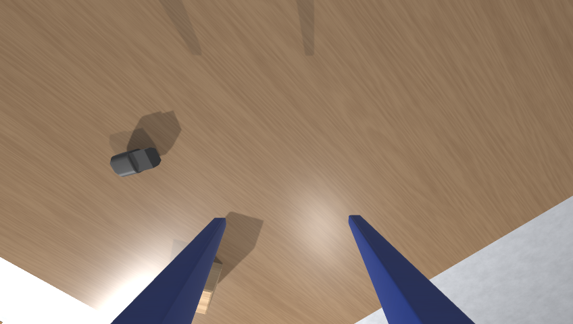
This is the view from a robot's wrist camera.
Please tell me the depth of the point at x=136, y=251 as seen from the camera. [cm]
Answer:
It's about 24.0 cm away.
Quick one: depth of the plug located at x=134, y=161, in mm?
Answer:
Close to 184 mm.
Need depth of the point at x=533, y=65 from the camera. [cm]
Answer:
Roughly 16.9 cm from the viewpoint.
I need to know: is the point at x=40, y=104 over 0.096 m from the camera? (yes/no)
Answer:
Yes.
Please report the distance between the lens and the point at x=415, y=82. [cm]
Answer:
Estimated at 17.5 cm.
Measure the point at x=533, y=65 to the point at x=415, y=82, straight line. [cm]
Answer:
Looks like 9.6 cm.
